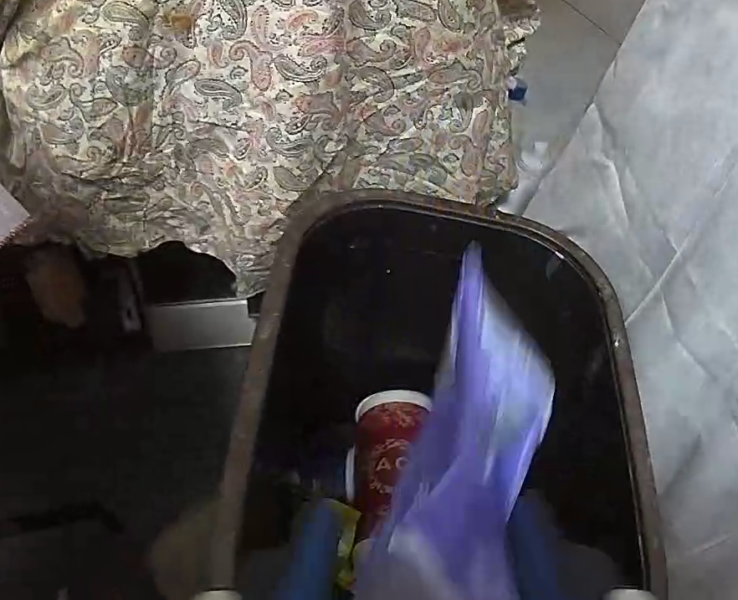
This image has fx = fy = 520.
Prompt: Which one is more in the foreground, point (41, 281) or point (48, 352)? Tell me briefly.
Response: Point (41, 281).

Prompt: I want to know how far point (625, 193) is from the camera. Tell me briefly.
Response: Depth: 0.301 m.

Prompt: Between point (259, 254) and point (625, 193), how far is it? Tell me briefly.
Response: Around 0.393 m.

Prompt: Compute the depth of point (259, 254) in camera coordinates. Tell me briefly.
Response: Somewhere near 0.569 m.

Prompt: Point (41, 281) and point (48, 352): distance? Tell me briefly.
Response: ~0.168 m

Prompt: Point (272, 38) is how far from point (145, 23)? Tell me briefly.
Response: ~0.117 m

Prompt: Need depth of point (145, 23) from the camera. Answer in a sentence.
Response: I'd estimate 0.374 m.

